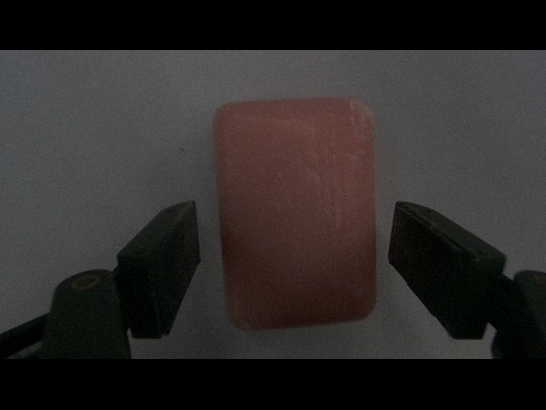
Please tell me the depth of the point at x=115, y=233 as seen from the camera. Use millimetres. It's about 115 mm away.
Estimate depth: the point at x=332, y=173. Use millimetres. 88 mm.
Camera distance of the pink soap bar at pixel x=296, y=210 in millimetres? Maybe 89 mm.
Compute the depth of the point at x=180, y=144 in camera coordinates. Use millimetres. The depth is 113 mm.
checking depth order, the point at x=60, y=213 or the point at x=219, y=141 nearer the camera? That's the point at x=219, y=141.
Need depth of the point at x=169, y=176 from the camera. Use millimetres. 114 mm, roughly.
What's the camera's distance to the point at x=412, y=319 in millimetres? 126 mm from the camera.
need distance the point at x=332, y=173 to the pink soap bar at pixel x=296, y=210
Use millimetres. ~16 mm
